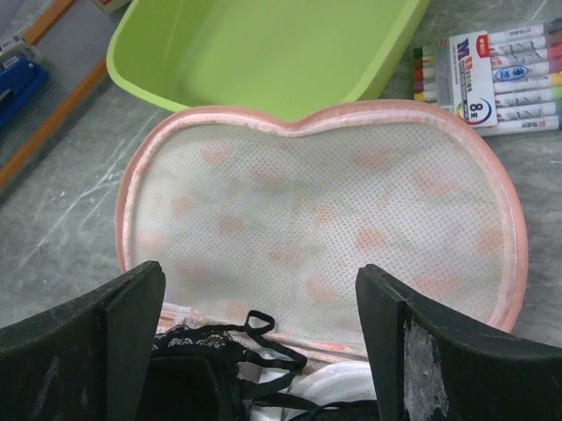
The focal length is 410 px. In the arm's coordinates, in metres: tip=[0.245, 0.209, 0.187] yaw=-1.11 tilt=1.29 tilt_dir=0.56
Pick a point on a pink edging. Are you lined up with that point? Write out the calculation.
Pink edging: pixel (379, 111)
Spot straight below the gripper: (346, 333)
Offset right in the picture ≈ 0.045 m
Offset up in the picture ≈ 0.129 m
Picture right, in the arm's axes = (cos(yaw), sin(yaw)) = (cos(-1.11), sin(-1.11)) = (0.445, -0.896)
Picture up, in the arm's axes = (-sin(yaw), cos(yaw)) = (0.896, 0.445)
Move = offset right × picture right + offset up × picture up = 0.045 × (0.445, -0.896) + 0.129 × (0.896, 0.445) = (0.136, 0.017) m
New position = tip + move = (0.245, 0.209) + (0.136, 0.017) = (0.381, 0.226) m
Distance to move = √(0.136² + 0.017²) = 0.137 m
Lined up (within 0.02 m)? 0.137 ≥ 0.02, so no
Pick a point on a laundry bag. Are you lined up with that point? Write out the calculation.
Laundry bag: pixel (268, 203)
Spot straight below the gripper: (346, 333)
Offset right in the picture ≈ -0.049 m
Offset up in the picture ≈ 0.098 m
Picture right, in the arm's axes = (cos(yaw), sin(yaw)) = (cos(-1.11), sin(-1.11)) = (0.445, -0.896)
Picture up, in the arm's axes = (-sin(yaw), cos(yaw)) = (0.896, 0.445)
Move = offset right × picture right + offset up × picture up = -0.049 × (0.445, -0.896) + 0.098 × (0.896, 0.445) = (0.066, 0.088) m
New position = tip + move = (0.245, 0.209) + (0.066, 0.088) = (0.311, 0.297) m
Distance to move = √(0.066² + 0.088²) = 0.110 m
Lined up (within 0.02 m)? 0.110 ≥ 0.02, so no
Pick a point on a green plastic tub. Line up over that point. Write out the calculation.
Green plastic tub: pixel (285, 58)
Spot straight below the gripper: (346, 333)
Offset right in the picture ≈ -0.043 m
Offset up in the picture ≈ 0.275 m
Picture right, in the arm's axes = (cos(yaw), sin(yaw)) = (cos(-1.11), sin(-1.11)) = (0.445, -0.896)
Picture up, in the arm's axes = (-sin(yaw), cos(yaw)) = (0.896, 0.445)
Move = offset right × picture right + offset up × picture up = -0.043 × (0.445, -0.896) + 0.275 × (0.896, 0.445) = (0.227, 0.161) m
New position = tip + move = (0.245, 0.209) + (0.227, 0.161) = (0.472, 0.370) m
Distance to move = √(0.227² + 0.161²) = 0.278 m
Lined up already (within 0.02 m)? 0.278 ≥ 0.02, so no
